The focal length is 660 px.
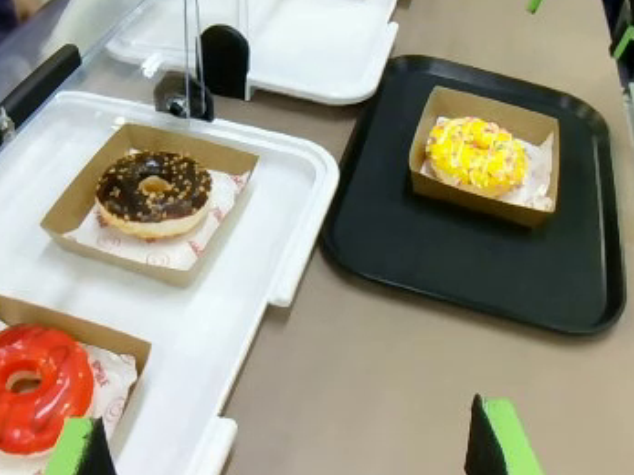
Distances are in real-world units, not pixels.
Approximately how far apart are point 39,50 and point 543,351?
413 millimetres

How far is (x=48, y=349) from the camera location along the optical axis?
0.399 m

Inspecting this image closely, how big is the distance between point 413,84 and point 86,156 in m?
0.356

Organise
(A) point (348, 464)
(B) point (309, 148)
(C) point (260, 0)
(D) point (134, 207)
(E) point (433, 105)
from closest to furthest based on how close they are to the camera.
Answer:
(A) point (348, 464), (D) point (134, 207), (B) point (309, 148), (E) point (433, 105), (C) point (260, 0)

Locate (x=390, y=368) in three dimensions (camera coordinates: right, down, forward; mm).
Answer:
(53, 92, 463)

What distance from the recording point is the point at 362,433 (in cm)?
42.4

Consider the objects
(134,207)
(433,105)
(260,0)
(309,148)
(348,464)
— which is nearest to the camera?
(348,464)

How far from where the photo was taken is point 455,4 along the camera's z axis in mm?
861

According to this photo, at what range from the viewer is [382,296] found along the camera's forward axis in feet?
1.659

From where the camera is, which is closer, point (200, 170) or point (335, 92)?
point (200, 170)

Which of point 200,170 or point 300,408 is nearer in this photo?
point 300,408

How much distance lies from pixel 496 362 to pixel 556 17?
60.8 cm

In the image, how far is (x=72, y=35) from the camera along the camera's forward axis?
14.98 inches

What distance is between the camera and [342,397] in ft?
1.451

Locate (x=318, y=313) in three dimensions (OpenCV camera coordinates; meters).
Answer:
(0.002, 0.056, 0.489)

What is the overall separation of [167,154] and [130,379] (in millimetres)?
210

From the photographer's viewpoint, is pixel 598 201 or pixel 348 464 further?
pixel 598 201

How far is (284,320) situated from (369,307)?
6.6cm

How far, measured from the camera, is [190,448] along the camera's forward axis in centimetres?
39.7

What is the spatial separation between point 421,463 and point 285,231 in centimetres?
21.8

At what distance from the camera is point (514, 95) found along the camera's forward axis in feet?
2.345

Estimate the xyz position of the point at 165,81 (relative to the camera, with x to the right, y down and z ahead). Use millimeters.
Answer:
(-136, -142, 577)

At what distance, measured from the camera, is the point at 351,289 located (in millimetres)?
508
